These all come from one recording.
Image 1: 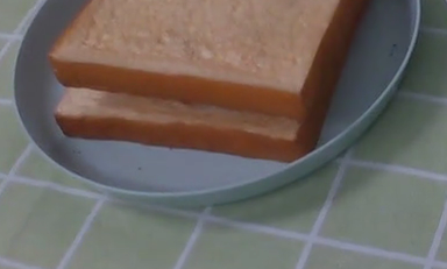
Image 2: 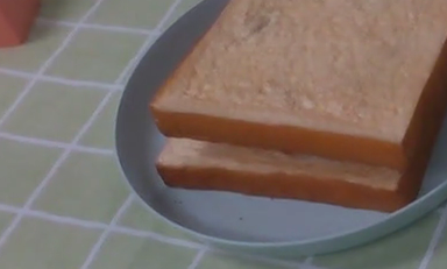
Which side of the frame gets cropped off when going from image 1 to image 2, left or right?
Right.
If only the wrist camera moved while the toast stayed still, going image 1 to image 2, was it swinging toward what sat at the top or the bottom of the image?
The top.
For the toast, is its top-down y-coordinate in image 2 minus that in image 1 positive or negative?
Positive.
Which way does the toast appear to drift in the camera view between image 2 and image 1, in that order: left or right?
Left.
